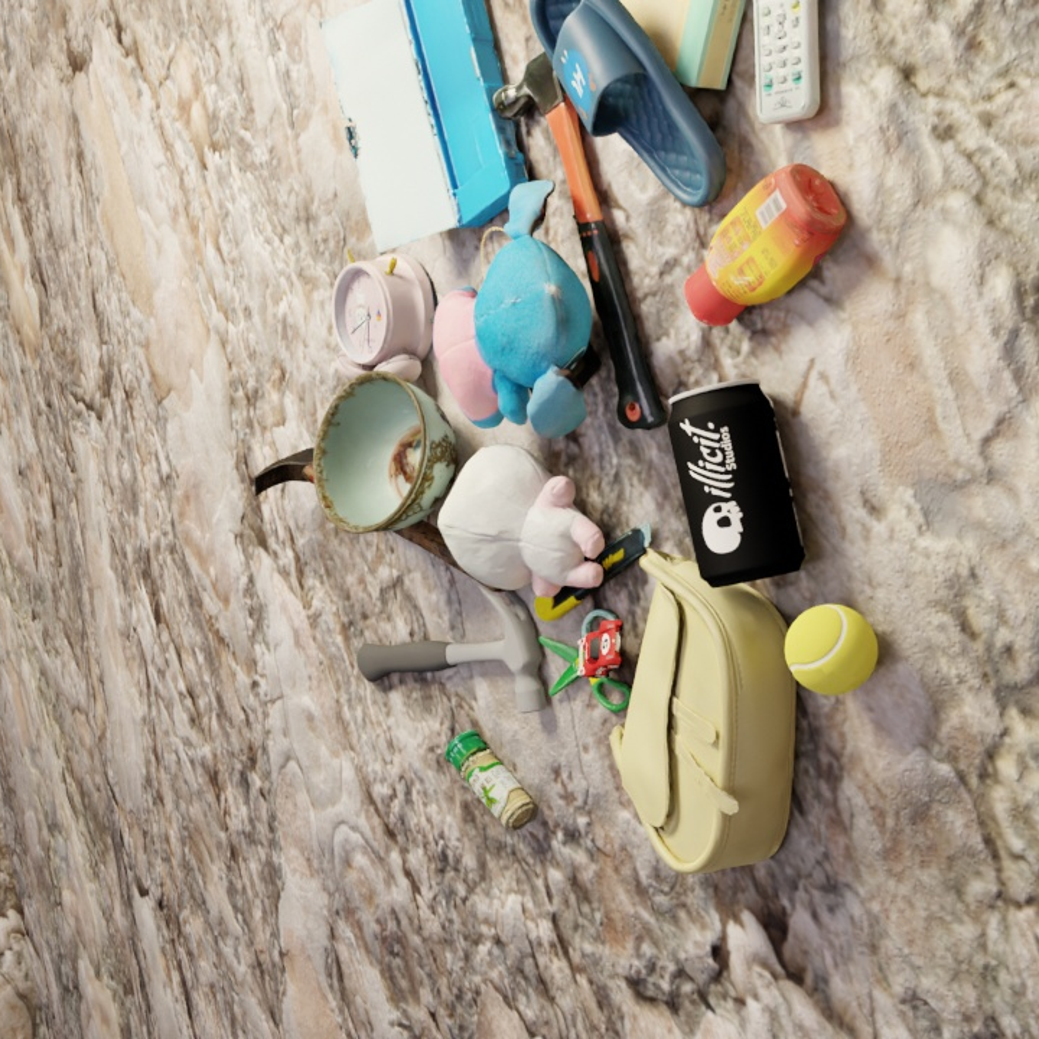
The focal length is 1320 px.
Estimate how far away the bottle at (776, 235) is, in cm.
96.9
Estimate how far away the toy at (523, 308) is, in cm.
112.5
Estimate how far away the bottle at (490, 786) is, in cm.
131.5
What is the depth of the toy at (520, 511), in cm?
118.2
